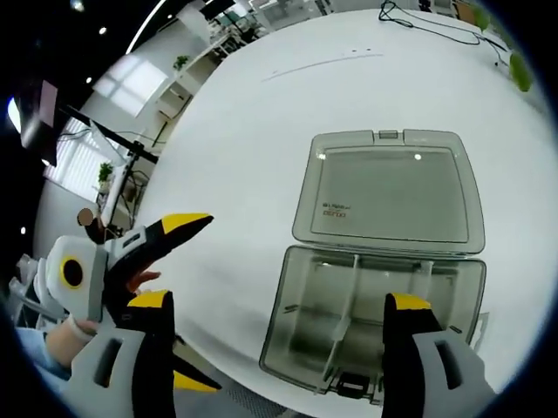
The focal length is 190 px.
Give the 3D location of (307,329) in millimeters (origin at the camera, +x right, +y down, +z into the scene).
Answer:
(27, 113, 152)

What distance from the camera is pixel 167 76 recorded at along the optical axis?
3.08 metres

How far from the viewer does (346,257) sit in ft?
0.52

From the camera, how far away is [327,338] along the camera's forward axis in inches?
5.48

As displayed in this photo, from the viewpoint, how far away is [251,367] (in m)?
0.16

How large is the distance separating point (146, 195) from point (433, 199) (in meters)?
0.70

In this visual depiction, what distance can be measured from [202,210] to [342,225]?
236 mm

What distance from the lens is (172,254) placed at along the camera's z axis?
1.011ft

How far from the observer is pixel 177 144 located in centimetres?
49.9

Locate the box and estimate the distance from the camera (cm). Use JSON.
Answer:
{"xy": [375, 323], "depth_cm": 12.4}

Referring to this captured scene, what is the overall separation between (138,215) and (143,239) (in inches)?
20.70

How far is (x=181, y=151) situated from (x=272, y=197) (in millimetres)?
380

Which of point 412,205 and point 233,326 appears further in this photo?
point 233,326

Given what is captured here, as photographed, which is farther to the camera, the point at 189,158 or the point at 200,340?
the point at 189,158

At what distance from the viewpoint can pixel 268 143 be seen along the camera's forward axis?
26.7 centimetres

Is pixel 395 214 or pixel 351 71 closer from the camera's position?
pixel 395 214

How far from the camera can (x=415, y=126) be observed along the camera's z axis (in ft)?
0.52

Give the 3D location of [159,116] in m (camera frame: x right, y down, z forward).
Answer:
(-2.967, -2.398, 3.374)
